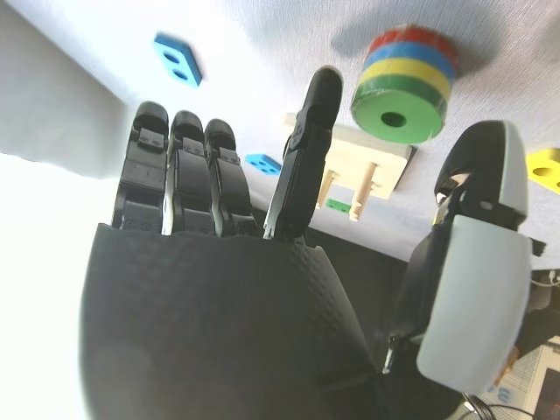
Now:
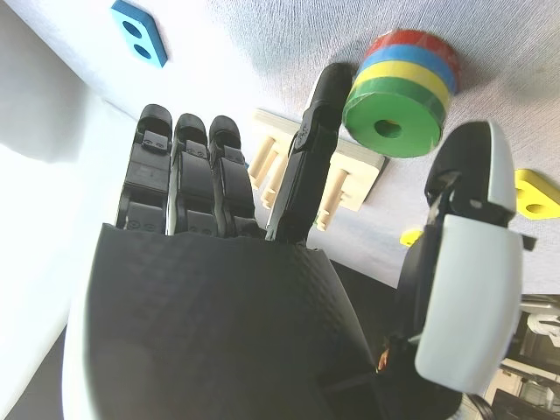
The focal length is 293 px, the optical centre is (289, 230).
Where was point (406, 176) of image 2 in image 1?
[434, 162]
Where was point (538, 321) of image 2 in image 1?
out of view
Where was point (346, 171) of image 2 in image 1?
[375, 163]
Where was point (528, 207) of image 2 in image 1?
[558, 184]
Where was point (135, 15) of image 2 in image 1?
[174, 45]
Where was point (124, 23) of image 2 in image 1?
[164, 52]
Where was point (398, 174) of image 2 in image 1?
[426, 161]
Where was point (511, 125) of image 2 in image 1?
[533, 110]
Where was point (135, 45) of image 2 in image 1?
[174, 70]
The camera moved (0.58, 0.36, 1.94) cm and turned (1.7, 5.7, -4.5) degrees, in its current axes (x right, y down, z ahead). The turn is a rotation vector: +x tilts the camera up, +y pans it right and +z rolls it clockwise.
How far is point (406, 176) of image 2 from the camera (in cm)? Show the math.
In image 1: (434, 162)
Lens distortion: small
Corrected for the turn = (434, 162) rotated by (-1.7, -5.7, 4.5) degrees = (403, 184)
Shift in y = 184 - 176 = 8 px, too small to triangulate
Depth by eye ≈ 23.3 cm
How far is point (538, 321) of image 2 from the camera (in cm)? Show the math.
In image 1: out of view, so can't triangulate
Depth by eye ≈ 116.1 cm
